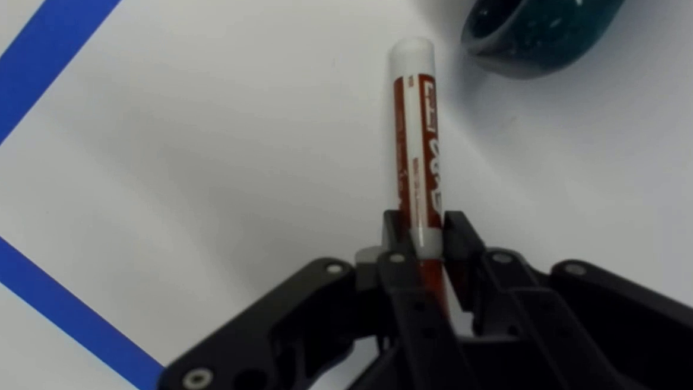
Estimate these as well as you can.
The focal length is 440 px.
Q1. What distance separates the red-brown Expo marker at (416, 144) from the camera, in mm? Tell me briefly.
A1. 173 millimeters from the camera.

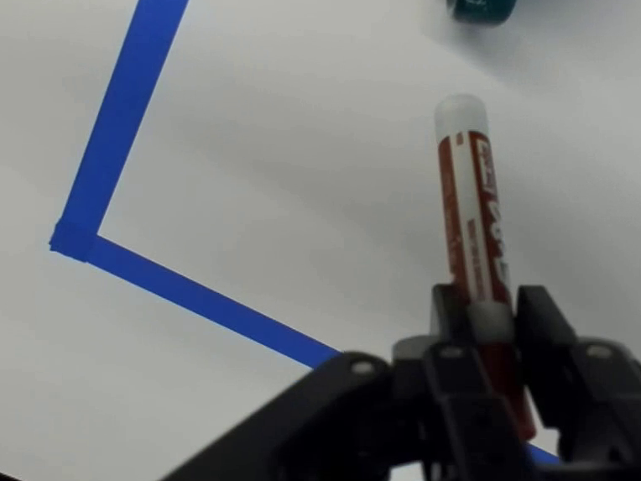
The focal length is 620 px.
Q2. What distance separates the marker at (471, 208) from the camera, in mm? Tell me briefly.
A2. 182 millimeters from the camera.

